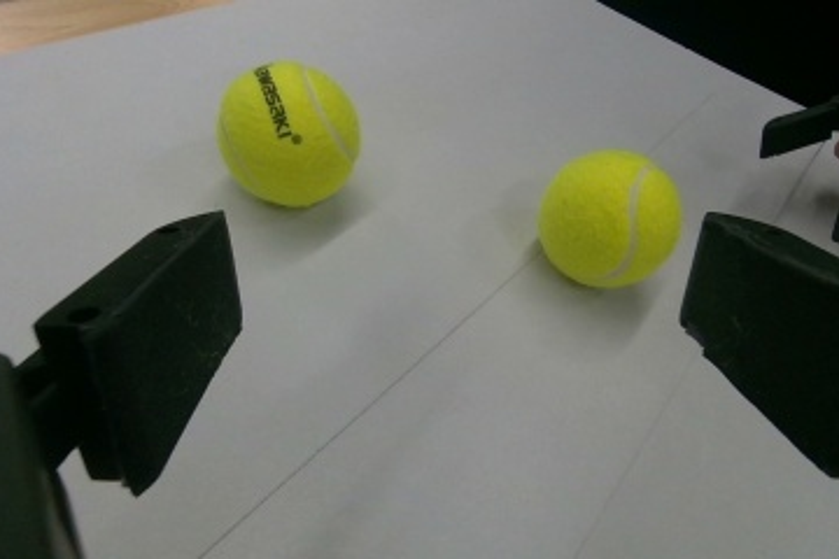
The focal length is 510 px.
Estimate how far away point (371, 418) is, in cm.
19.7
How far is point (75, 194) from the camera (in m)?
0.238
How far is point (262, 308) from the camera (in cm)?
21.8
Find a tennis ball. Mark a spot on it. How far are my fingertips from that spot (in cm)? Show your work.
Where the fingertips would meet: pixel (451, 257), depth ≈ 10.8 cm
Tennis ball: pixel (285, 124), depth ≈ 21.1 cm
Ahead = object depth - fingertip depth = 21.1 - 10.8 = 10.3 cm
Right of the fingertips ≈ -6.5 cm
Down from the fingertips ≈ -6.0 cm
Straight-line distance = sqrt(ahead^2 + right^2 + down^2) = sqrt(10.3^2 + (-6.5)^2 + (-6.0)^2) = 13.6 cm
